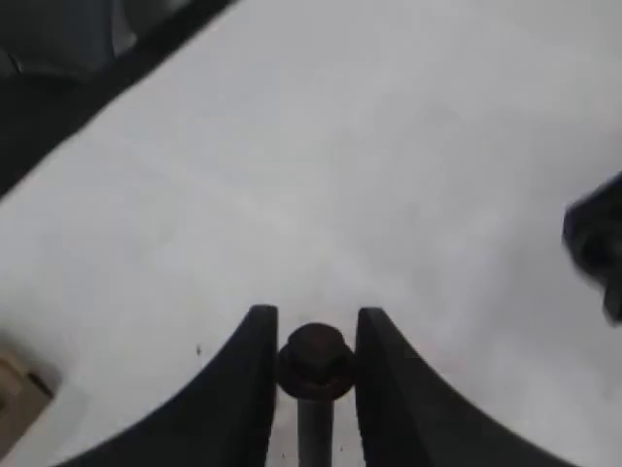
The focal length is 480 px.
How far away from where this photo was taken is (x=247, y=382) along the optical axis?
81 mm

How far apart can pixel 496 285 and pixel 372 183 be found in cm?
13.9

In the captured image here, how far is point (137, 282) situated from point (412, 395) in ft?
1.17

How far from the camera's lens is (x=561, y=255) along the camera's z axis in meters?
0.40

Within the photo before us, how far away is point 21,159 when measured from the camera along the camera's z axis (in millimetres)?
470

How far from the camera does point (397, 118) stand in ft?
1.62

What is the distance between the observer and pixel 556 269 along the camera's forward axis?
396mm

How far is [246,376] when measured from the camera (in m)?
0.08

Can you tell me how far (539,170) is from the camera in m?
0.45

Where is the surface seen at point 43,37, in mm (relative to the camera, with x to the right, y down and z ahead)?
(-485, -316, 875)

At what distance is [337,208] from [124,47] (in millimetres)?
552

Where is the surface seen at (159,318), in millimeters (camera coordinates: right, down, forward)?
(-119, 83, 376)

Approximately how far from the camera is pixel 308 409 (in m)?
0.12

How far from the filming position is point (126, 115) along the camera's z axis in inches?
19.72

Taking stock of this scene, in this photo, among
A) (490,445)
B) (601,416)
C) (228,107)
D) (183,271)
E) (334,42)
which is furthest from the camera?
(334,42)

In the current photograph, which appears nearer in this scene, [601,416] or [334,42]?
[601,416]

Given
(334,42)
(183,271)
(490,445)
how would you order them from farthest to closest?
(334,42)
(183,271)
(490,445)

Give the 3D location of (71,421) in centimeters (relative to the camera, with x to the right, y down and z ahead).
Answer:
(-16.5, 14.4, 33.3)

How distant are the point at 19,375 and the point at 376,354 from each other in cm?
32.2

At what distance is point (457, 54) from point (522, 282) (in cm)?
28.3

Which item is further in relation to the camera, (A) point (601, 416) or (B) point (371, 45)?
(B) point (371, 45)

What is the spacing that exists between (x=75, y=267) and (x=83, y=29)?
55.0cm
